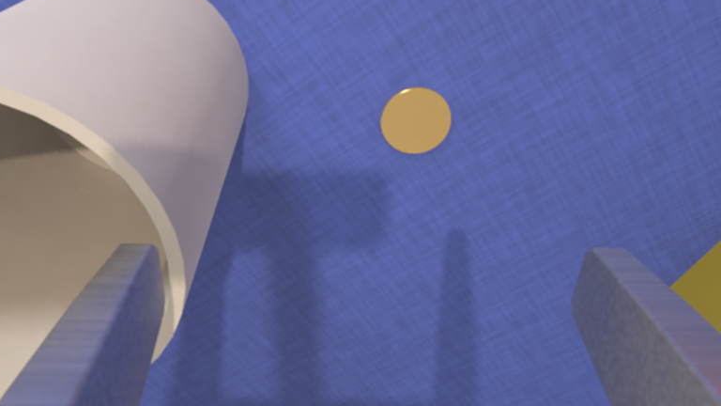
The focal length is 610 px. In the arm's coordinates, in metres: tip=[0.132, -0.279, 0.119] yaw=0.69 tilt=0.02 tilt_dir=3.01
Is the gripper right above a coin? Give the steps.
Coin: pixel (415, 119)
Going straight down, the gripper lands at: (351, 74)
Error right in the image ~ 0.023 m
Error up in the image ~ -0.015 m
Image right, in the arm's axes = (cos(yaw), sin(yaw)) = (cos(0.69), sin(0.69)) = (0.771, 0.637)
Image up, in the arm's axes = (-sin(yaw), cos(yaw)) = (-0.637, 0.771)
Move = error right * image right + error up * image up = 0.023 * (0.771, 0.637) + (-0.015) * (-0.637, 0.771) = (0.027, 0.003) m
Goal = tip + move = (0.132, -0.279) + (0.027, 0.003) = (0.159, -0.276) m
Length of the move = sqrt(0.027**2 + 0.003**2) = 0.027 m
Lined up (within 0.02 m)? 0.027 >= 0.02, so no
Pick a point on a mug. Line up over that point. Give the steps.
Mug: pixel (47, 189)
Going straight down, the gripper lands at: (351, 74)
Error right in the image ~ -0.097 m
Error up in the image ~ -0.029 m
Image right, in the arm's axes = (cos(yaw), sin(yaw)) = (cos(0.69), sin(0.69)) = (0.771, 0.637)
Image up, in the arm's axes = (-sin(yaw), cos(yaw)) = (-0.637, 0.771)
Move = error right * image right + error up * image up = -0.097 * (0.771, 0.637) + (-0.029) * (-0.637, 0.771) = (-0.056, -0.084) m
Goal = tip + move = (0.132, -0.279) + (-0.056, -0.084) = (0.076, -0.363) m
Length of the move = sqrt((-0.056)**2 + (-0.084)**2) = 0.101 m
Lined up before moving (within 0.02 m)? 0.101 >= 0.02, so no
